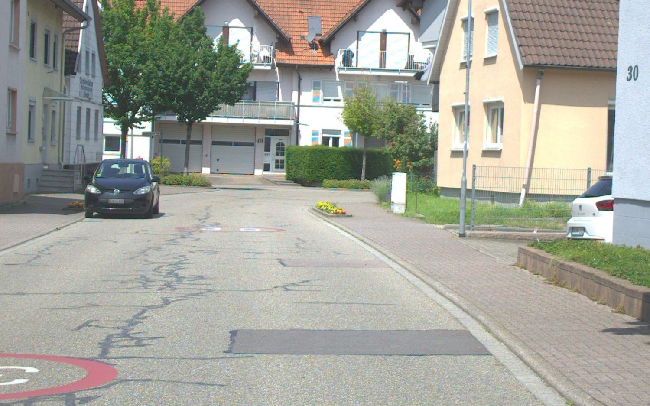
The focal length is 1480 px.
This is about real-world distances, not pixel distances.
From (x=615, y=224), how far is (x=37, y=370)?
13.2m

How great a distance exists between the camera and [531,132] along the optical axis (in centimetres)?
4173

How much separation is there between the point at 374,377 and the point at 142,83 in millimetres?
55904

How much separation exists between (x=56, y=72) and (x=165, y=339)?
38869 mm

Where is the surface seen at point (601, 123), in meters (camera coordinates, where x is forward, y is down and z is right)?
(41.98, -2.24, 7.78)

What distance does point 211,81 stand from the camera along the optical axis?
209 feet

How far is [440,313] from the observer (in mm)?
14821

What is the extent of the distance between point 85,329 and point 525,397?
484cm

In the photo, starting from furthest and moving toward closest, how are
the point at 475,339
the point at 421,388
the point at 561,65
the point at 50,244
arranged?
1. the point at 561,65
2. the point at 50,244
3. the point at 475,339
4. the point at 421,388

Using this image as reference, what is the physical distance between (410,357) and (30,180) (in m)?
30.0

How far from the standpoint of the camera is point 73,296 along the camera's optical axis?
53.1 ft

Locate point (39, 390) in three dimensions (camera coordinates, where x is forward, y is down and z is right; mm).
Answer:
(9895, 1245, -1904)

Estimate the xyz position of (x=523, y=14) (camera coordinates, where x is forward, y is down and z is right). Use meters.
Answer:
(42.06, -5.32, 5.61)

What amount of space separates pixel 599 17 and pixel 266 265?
24.4m

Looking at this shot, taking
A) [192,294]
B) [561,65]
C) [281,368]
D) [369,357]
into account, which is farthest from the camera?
[561,65]

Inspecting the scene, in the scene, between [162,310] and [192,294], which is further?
[192,294]

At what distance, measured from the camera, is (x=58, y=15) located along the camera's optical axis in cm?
5028

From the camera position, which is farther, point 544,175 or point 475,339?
point 544,175

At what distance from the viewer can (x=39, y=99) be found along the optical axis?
4672 cm

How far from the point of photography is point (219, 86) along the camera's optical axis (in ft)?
209

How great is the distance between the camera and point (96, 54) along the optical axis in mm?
58222

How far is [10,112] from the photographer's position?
121 ft

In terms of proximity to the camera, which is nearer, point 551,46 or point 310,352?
point 310,352
